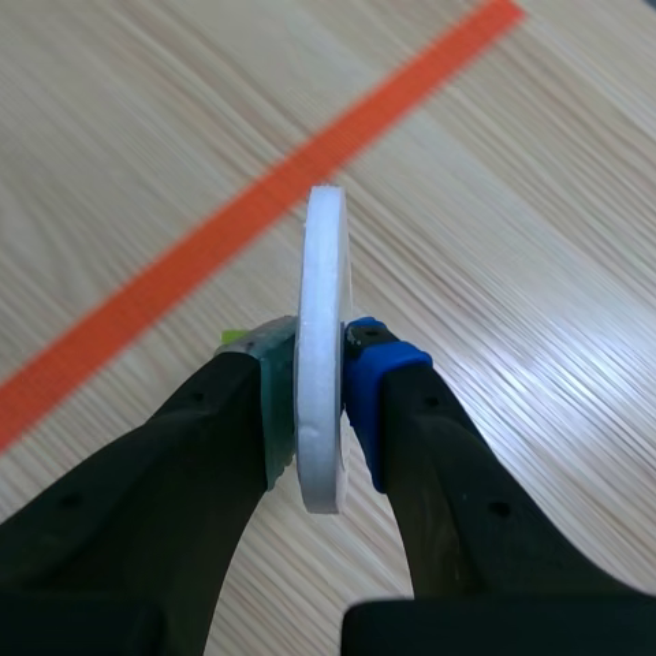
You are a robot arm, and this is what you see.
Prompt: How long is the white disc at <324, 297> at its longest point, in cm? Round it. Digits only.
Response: 6

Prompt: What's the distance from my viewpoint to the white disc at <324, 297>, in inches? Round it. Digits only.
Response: 4

